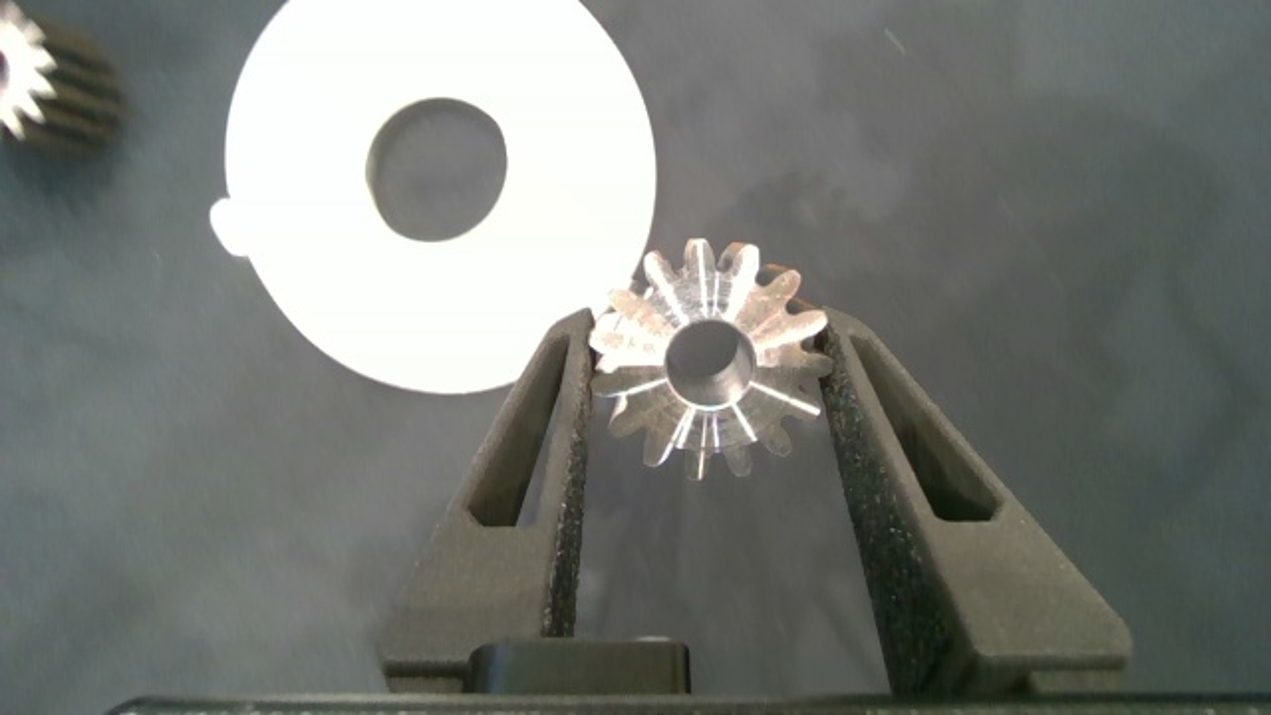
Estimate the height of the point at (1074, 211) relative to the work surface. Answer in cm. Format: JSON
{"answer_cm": 0.0}
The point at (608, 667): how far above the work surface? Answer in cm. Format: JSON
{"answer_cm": 16.0}
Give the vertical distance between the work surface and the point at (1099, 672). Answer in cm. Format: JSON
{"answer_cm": 15.3}
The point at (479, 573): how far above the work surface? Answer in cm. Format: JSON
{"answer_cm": 14.9}
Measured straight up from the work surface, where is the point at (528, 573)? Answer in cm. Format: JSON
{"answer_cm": 14.9}
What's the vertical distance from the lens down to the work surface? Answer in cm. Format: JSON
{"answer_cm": 21.6}
